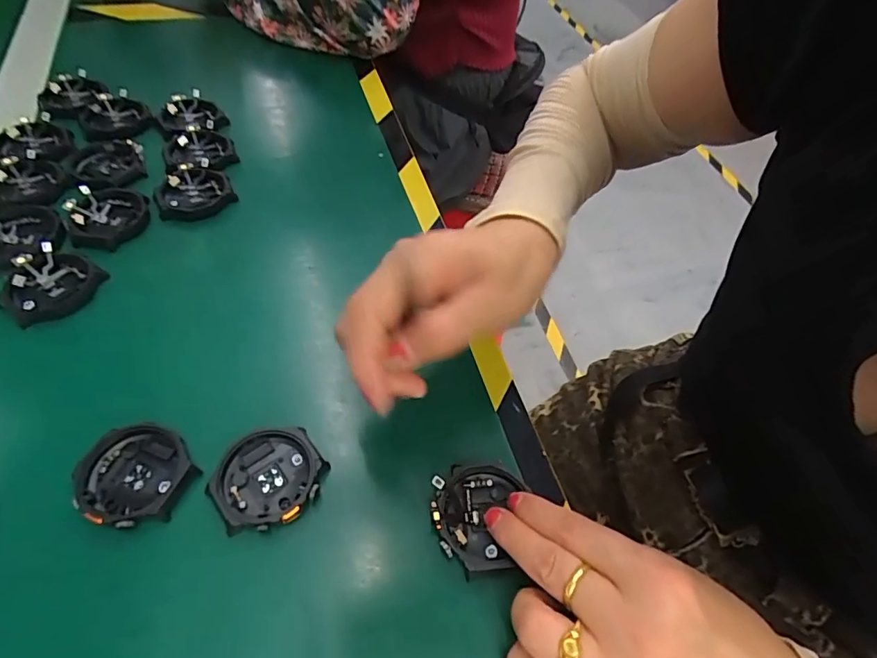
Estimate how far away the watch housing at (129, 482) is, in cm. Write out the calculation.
Edge pixels: (72, 474), (200, 474)
Real span ~ 6.3 cm
Apparent span = 200 - 72 = 128 px
Focal length ~ 490 px
Distance from the camera = focal length * real span / apparent span = 490 * 6.3 / 128 = 24.1 cm
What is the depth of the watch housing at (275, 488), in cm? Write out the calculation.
Edge pixels: (216, 509), (321, 455)
Real span ~ 5.9 cm
Apparent span = sqrt((321 - 216)**2 + (509 - 455)**2) = 118 px
Distance from the camera = focal length * real span / apparent span = 490 * 5.9 / 118 = 24.5 cm
